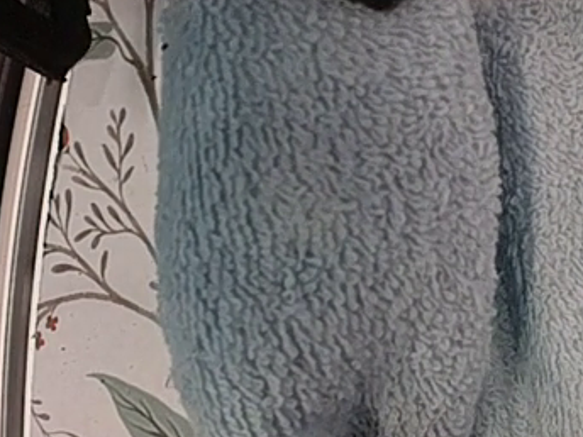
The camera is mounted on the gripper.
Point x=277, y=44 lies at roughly 7.1 centimetres from the camera.
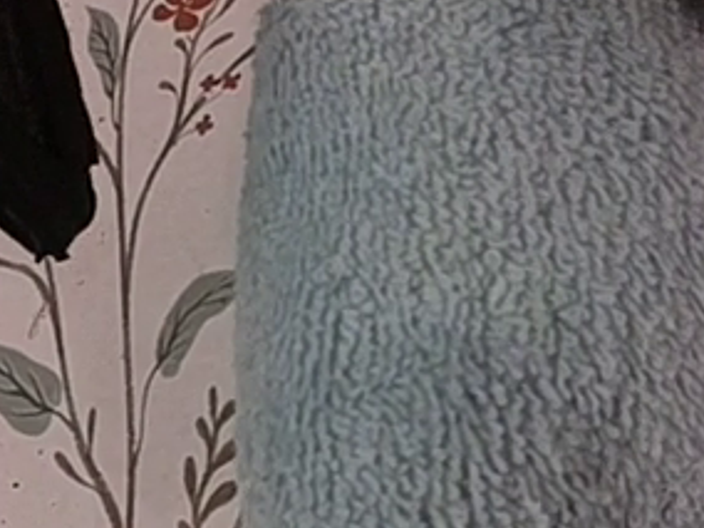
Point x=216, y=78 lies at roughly 17.8 centimetres from the camera.
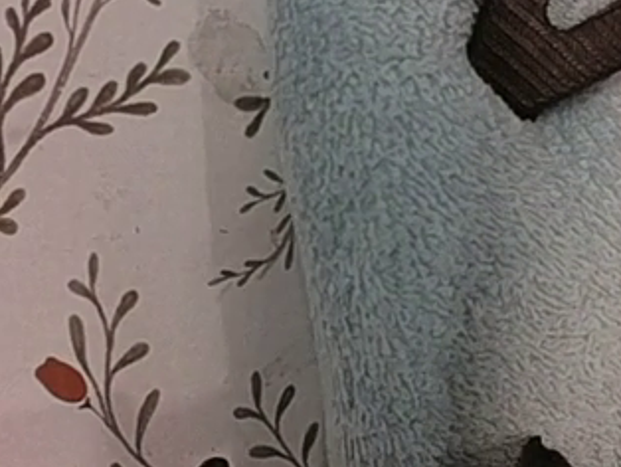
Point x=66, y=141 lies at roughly 11.9 centimetres from the camera.
